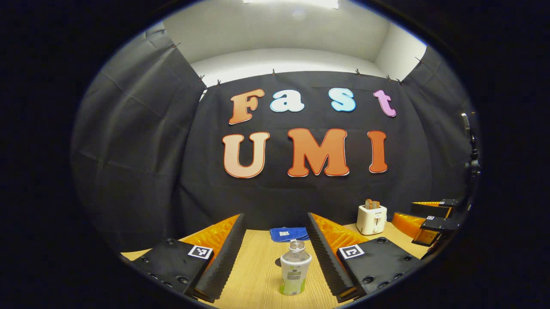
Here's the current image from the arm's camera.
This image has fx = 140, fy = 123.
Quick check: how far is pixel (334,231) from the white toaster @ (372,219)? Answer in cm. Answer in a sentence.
Measured in 3D, the distance from pixel (334,231) to the white toaster @ (372,219) is 63.4 cm.
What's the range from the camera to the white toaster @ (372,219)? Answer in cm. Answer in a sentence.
Judging by eye, the white toaster @ (372,219) is 47.9 cm from the camera.
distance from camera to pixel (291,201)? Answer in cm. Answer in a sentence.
The distance from the camera to pixel (291,201) is 73.3 cm.
